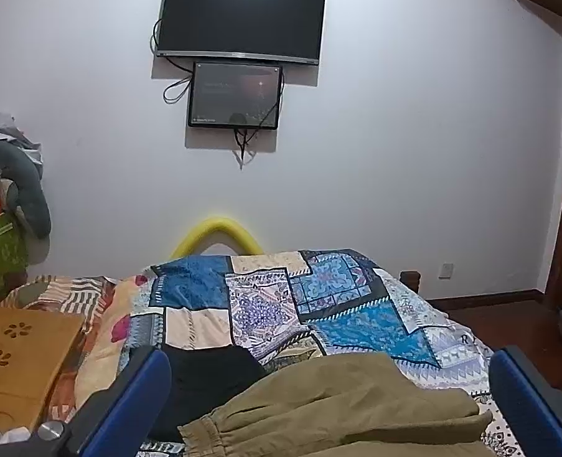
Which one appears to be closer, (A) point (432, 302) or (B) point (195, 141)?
(B) point (195, 141)

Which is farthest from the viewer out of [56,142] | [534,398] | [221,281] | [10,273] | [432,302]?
[432,302]

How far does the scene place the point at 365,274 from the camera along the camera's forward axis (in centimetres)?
99.3

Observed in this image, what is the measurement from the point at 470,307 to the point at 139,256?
194.5cm

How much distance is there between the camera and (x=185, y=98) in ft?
5.33

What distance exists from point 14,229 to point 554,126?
312.7cm

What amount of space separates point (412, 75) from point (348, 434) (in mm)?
1808

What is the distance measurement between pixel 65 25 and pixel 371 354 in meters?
1.88

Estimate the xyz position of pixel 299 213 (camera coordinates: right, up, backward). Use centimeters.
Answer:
(8.6, 7.0, -183.8)

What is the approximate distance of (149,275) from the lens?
105.5cm

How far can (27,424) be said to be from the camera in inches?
18.82

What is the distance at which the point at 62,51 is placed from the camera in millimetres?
1464

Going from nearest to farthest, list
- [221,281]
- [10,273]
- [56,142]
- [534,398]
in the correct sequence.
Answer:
[534,398]
[221,281]
[10,273]
[56,142]

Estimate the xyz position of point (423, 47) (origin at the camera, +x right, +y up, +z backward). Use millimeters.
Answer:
(710, 950, -1731)

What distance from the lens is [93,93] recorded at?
5.063 feet

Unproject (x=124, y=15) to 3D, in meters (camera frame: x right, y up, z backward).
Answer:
(-0.758, 0.983, -1.479)

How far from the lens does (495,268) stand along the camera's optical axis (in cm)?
214.5

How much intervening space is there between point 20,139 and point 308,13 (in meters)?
1.44

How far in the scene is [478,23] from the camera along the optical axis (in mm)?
1739

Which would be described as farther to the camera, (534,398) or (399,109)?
(399,109)

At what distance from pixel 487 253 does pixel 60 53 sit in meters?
2.60

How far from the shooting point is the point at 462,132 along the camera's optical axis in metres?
1.88

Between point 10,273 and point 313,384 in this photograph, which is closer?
point 313,384
